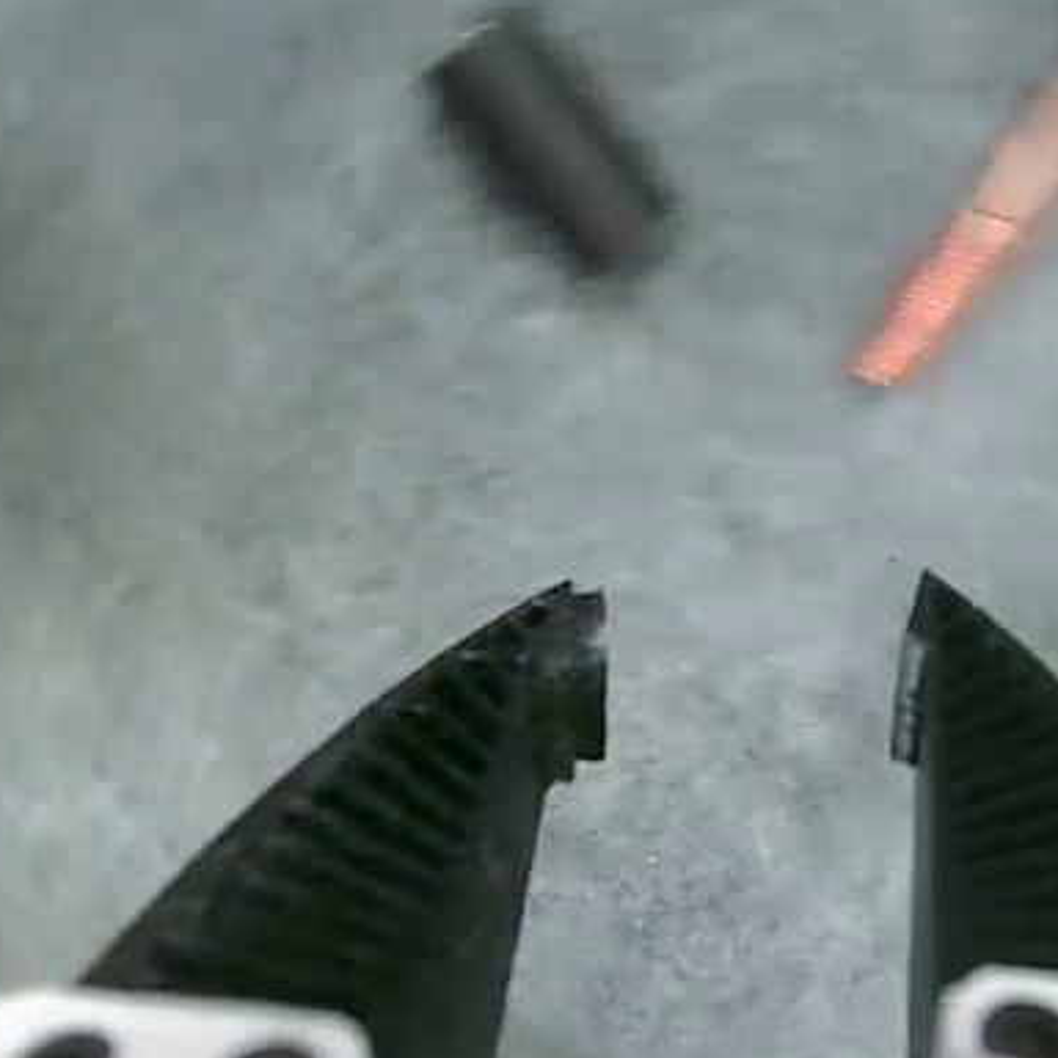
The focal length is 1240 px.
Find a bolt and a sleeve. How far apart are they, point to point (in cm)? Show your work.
Bolt: at (1040, 144), depth ≈ 17.3 cm
Sleeve: at (549, 141), depth ≈ 16.8 cm
Difference in the image plane ≈ 6.7 cm
Depth difference = 17.3 - 16.8 = 0.5 cm
Straight-line distance = sqrt(difference in the image plane^2 + depth difference^2) = sqrt(6.7^2 + 0.5^2) = 6.7 cm
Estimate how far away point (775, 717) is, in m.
0.202
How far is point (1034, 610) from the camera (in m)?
0.199
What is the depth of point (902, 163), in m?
0.174
